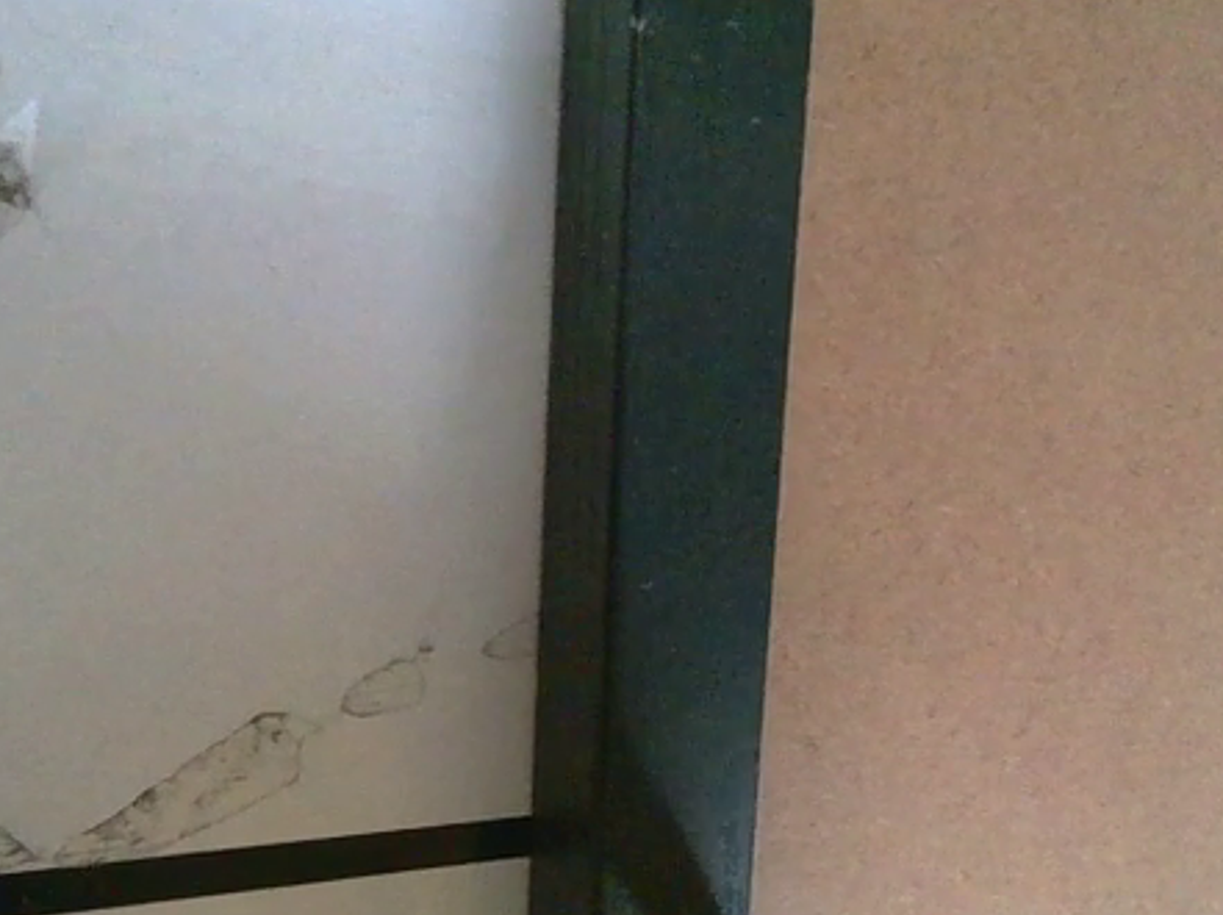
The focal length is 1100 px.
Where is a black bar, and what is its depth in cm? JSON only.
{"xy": [689, 37], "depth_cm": 7.8}
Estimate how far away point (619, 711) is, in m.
0.09
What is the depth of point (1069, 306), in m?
0.10
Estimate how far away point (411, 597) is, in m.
0.09
